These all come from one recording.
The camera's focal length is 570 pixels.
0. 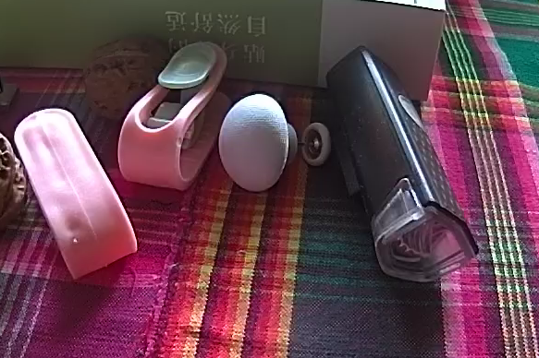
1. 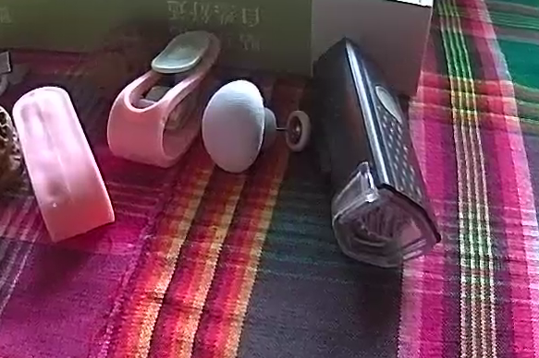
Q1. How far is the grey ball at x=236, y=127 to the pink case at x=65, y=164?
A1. 0.05 m

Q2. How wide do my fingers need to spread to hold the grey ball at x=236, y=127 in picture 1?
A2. 0.02 m

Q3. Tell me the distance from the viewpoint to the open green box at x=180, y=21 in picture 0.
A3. 0.17 m

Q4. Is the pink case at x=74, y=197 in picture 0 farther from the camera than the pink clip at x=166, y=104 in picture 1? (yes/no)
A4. no

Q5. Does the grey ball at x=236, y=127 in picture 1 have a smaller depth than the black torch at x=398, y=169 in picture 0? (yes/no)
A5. no

